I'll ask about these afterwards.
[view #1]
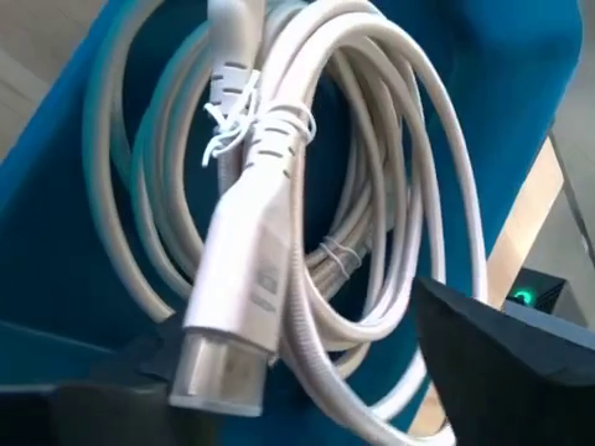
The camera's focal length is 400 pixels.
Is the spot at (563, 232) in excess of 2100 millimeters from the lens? Yes.
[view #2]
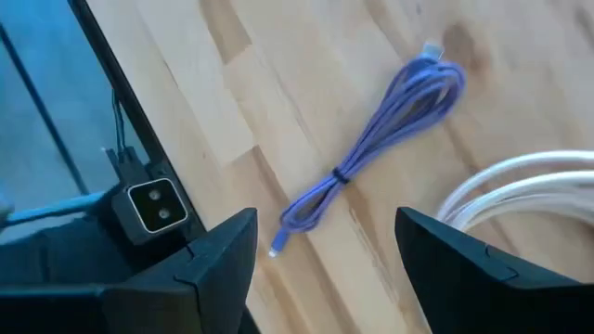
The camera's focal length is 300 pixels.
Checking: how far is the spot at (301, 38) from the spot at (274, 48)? Around 23 millimeters.
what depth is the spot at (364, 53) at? Around 203 millimeters.
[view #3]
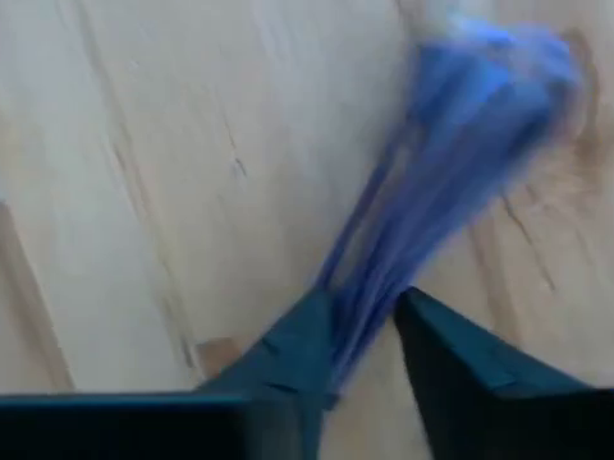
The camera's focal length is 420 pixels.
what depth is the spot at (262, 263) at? Around 91 millimeters.
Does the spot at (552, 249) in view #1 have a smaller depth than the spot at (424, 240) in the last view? No.
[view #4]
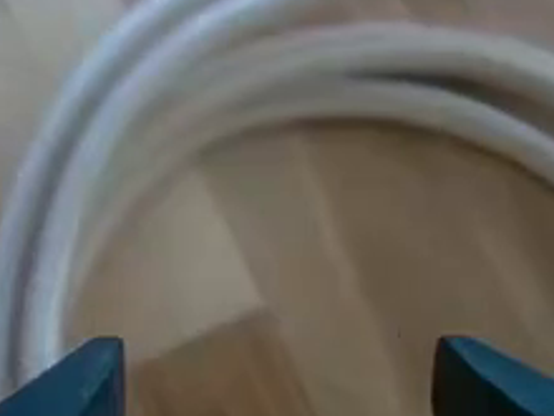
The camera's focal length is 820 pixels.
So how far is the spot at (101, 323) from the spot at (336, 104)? Around 54 millimeters.
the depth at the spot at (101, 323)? Around 138 millimeters.
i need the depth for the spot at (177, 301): Around 140 millimeters.
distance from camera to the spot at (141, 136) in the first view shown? Around 142 millimeters.
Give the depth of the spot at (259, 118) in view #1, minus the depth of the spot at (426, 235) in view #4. -43 millimeters.
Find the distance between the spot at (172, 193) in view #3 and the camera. Around 94 millimeters.
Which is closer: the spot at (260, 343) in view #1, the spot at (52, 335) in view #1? The spot at (260, 343) in view #1.
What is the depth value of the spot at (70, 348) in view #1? Around 155 millimeters.
